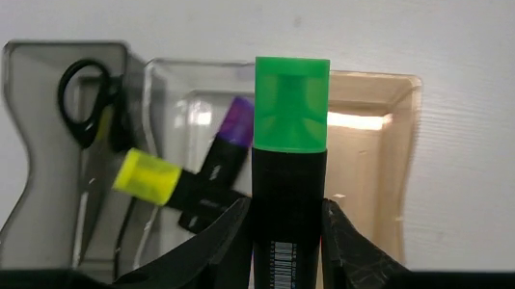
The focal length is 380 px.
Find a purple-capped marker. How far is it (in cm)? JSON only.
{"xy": [231, 125], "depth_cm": 27.1}
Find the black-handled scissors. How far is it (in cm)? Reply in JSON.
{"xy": [82, 100], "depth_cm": 29.1}
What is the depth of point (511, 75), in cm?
27.7
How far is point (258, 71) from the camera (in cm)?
12.6
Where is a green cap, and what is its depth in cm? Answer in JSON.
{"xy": [290, 105], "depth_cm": 12.5}
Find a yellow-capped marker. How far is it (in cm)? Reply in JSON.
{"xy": [145, 173], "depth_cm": 22.9}
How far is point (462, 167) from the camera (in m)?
0.278
